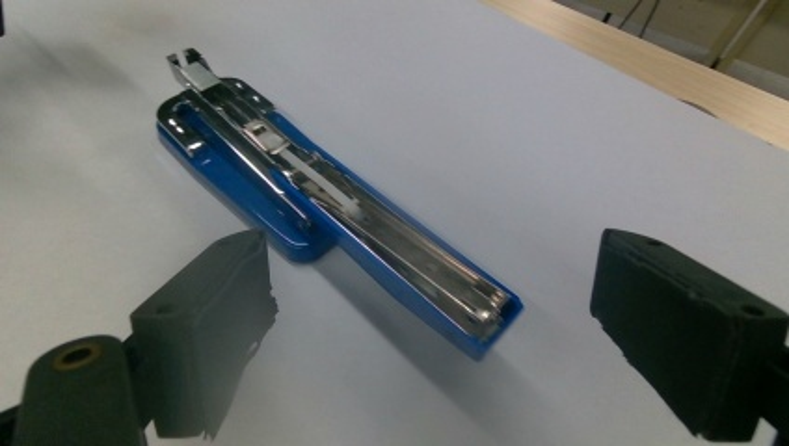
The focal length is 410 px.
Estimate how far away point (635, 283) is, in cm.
8.2
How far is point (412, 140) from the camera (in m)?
0.236
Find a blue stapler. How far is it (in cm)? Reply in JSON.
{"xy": [280, 181], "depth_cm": 17.7}
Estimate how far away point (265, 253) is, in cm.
9.0
